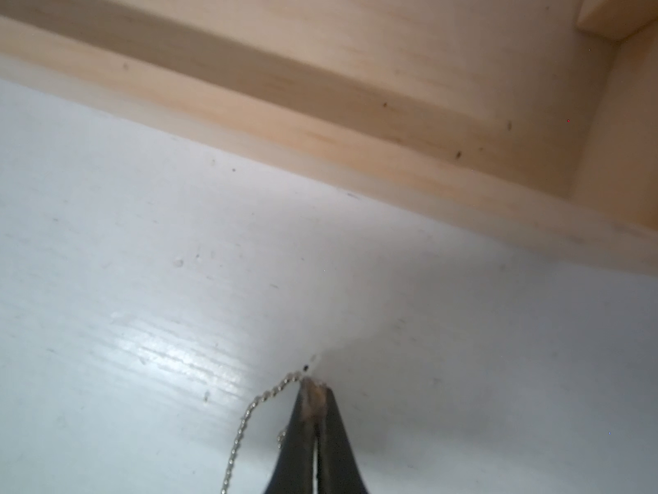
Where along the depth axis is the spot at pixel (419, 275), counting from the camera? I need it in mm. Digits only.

99

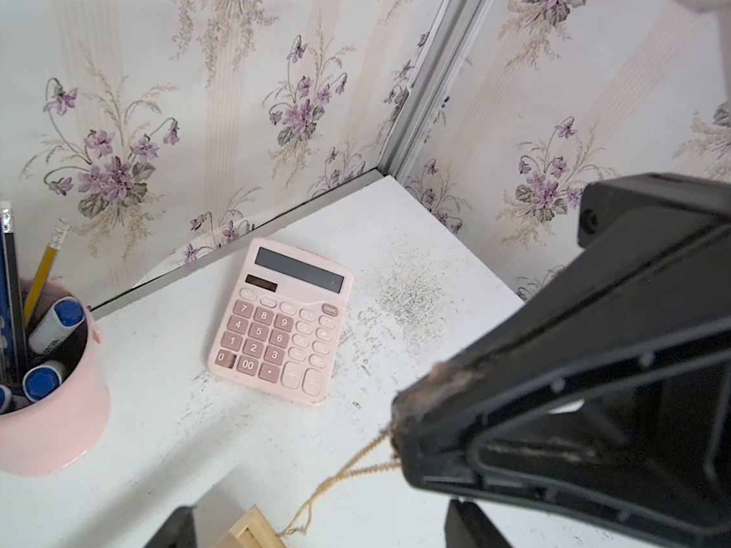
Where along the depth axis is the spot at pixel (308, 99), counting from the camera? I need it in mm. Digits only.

477

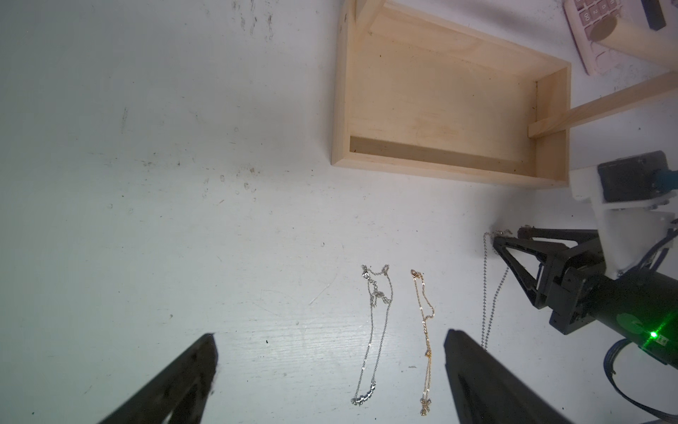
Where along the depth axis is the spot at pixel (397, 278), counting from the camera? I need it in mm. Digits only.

269

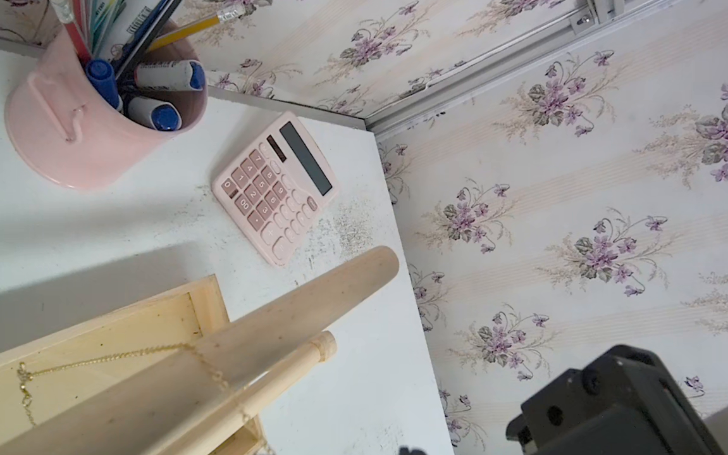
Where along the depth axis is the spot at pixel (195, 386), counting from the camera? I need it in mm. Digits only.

107

